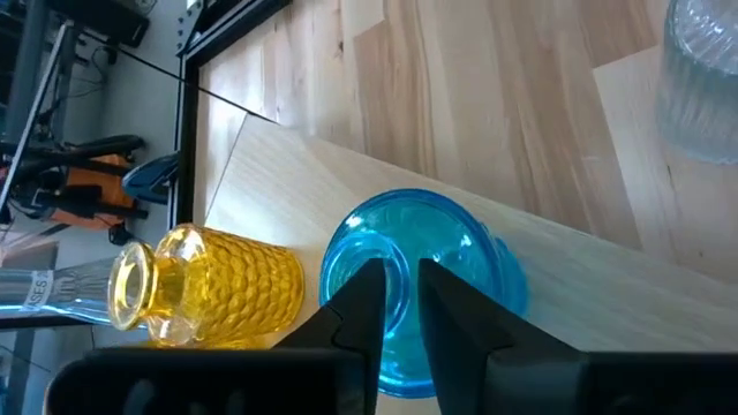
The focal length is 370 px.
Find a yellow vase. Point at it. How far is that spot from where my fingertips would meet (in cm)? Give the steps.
Where the fingertips would meet: pixel (405, 275), depth ≈ 11.0 cm
Yellow vase: pixel (211, 289), depth ≈ 19.4 cm
Ahead = object depth − fingertip depth = 19.4 − 11.0 = 8.4 cm
Right of the fingertips ≈ -9.3 cm
Down from the fingertips ≈ 2.2 cm
Distance = √(ahead² + right² + down²) = √(8.4² + (-9.3)² + 2.2²) = 12.7 cm
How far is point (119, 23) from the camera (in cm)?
273.6
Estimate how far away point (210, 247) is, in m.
0.20
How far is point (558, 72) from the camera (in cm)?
22.8
